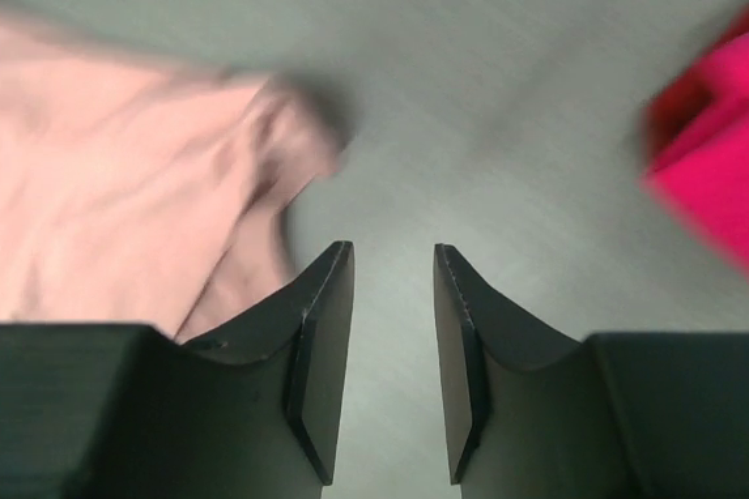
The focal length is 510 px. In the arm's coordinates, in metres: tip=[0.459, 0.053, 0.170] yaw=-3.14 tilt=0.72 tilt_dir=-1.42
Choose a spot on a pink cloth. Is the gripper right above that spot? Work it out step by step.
Pink cloth: pixel (141, 177)
Going straight down, the gripper lands at: (429, 182)
Error right in the picture: about -0.187 m
Error up in the picture: about -0.002 m
Picture right, in the arm's axes = (cos(yaw), sin(yaw)) = (cos(-3.14), sin(-3.14)) = (-1.000, -0.002)
Picture up, in the arm's axes = (-sin(yaw), cos(yaw)) = (0.002, -1.000)
Move = error right * picture right + error up * picture up = -0.187 * (-1.000, -0.002) + (-0.002) * (0.002, -1.000) = (0.187, 0.002) m
New position = tip + move = (0.459, 0.053) + (0.187, 0.002) = (0.646, 0.055) m
Distance to move = sqrt(0.187^2 + 0.002^2) = 0.187 m
Lined up (within 0.02 m)? 0.187 >= 0.02, so no
